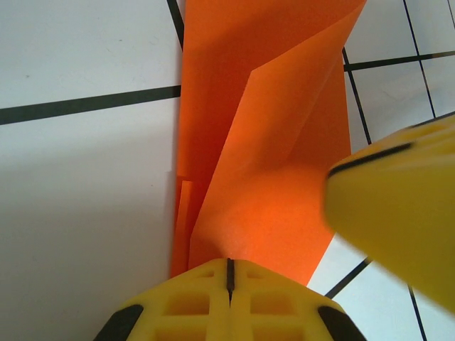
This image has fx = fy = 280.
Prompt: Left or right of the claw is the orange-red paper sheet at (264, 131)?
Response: right

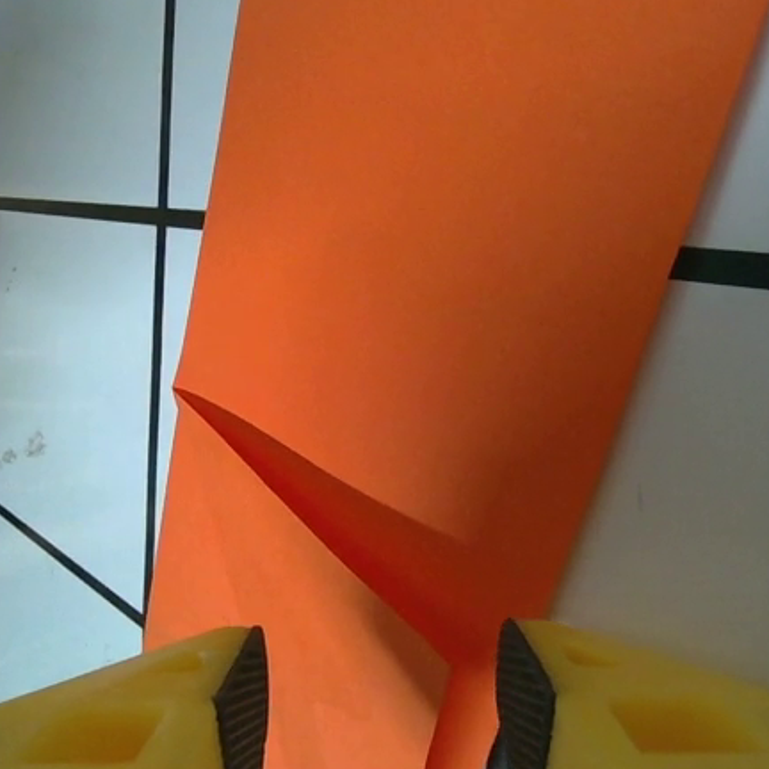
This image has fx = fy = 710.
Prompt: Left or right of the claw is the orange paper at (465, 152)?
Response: right

